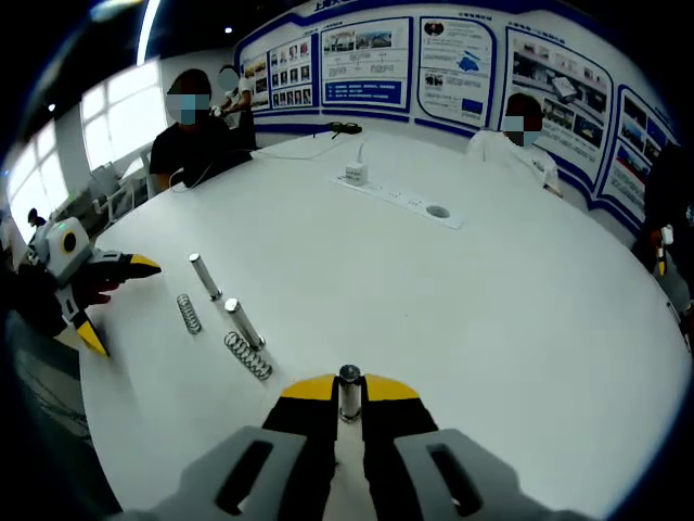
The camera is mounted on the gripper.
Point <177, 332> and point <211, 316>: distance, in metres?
0.046 metres
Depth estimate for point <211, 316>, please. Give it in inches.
7.9 inches
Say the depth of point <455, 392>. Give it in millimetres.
148 millimetres
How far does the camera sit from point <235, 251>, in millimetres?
275 millimetres
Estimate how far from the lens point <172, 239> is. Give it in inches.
11.9 inches
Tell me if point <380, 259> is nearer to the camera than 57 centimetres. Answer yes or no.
yes
